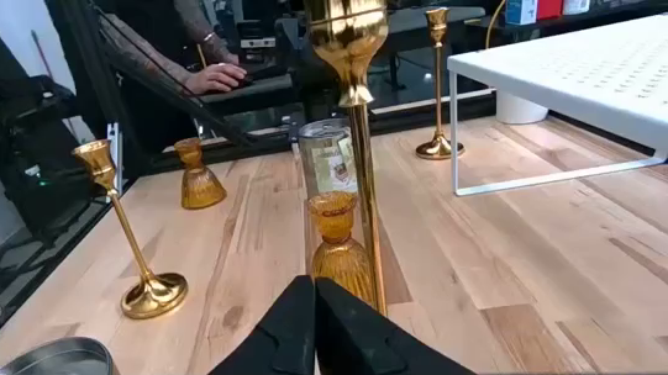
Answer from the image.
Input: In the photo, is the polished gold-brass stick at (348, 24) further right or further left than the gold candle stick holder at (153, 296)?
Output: right
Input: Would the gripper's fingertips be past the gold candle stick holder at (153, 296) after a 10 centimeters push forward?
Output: No
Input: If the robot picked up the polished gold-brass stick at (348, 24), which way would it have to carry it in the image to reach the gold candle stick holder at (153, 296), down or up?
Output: down
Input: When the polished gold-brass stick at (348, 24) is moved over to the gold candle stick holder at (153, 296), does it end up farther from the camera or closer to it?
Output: farther
